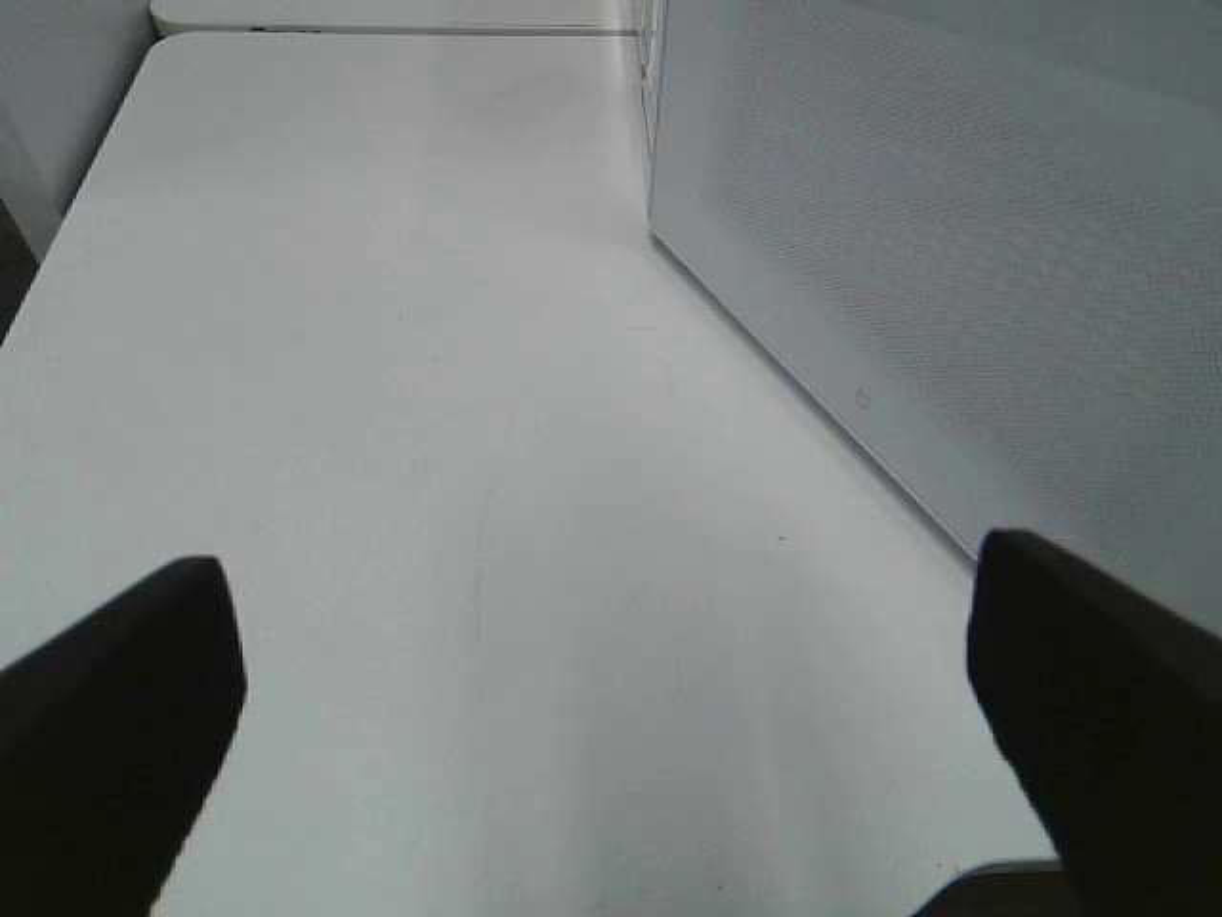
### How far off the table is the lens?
36.3 centimeters

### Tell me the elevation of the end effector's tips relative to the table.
25.1 centimeters

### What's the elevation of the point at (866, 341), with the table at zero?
6.4 centimeters

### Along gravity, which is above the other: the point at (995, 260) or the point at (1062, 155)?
the point at (1062, 155)

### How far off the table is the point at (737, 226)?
6.1 centimeters

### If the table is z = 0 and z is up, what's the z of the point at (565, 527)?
0.0 centimeters

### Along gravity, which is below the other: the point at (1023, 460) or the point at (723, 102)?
the point at (1023, 460)

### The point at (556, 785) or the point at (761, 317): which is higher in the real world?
the point at (761, 317)

